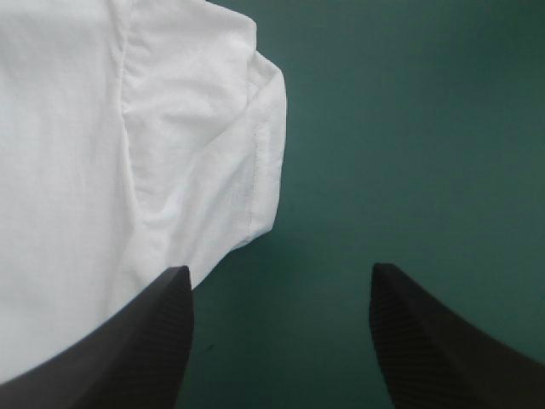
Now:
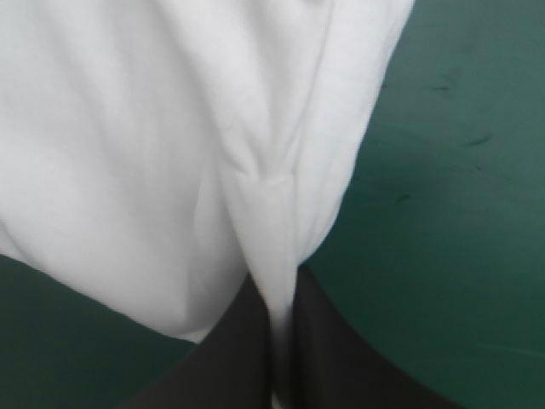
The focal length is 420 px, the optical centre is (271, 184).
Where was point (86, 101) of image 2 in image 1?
[11, 335]
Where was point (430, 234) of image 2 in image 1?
[230, 365]
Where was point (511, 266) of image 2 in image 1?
[279, 372]
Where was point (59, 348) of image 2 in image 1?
out of view
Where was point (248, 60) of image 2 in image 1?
[103, 294]
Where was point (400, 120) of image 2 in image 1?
[196, 304]
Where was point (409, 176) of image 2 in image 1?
[209, 333]
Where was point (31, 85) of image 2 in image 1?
out of view
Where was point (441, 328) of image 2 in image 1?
out of view
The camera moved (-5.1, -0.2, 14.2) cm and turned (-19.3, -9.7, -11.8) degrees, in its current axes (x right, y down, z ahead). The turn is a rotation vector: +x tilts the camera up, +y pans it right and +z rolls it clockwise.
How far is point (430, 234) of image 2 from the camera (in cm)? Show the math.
Same point in image 1: (230, 365)
Lens distortion: small
Without the rotation = (230, 365) rotated by (19.3, 9.7, 11.8) degrees = (283, 209)
Shift in x = 283 − 430 = -147 px
Pixels from centre = 283 − 271 = 12 px
Depth = (focal length × move right − pixels from centre × move ahead) / shift = (420 × (-5.1) − 12 × 14.2) / (-147) = (-2142 − 170.4) / (-147) = -2312.4 / (-147) = 15.7 cm
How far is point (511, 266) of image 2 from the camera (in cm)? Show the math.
Same point in image 1: (279, 372)
Lens distortion: small
Without the rotation = (279, 372) rotated by (19.3, 9.7, 11.8) degrees = (325, 226)
Shift in x = 325 − 511 = -186 px
Pixels from centre = 325 − 271 = 54 px
Depth = (focal length × move right − pixels from centre × move ahead) / shift = (420 × (-5.1) − 54 × 14.2) / (-186) = (-2142 − 766.8) / (-186) = -2908.8 / (-186) = 15.6 cm
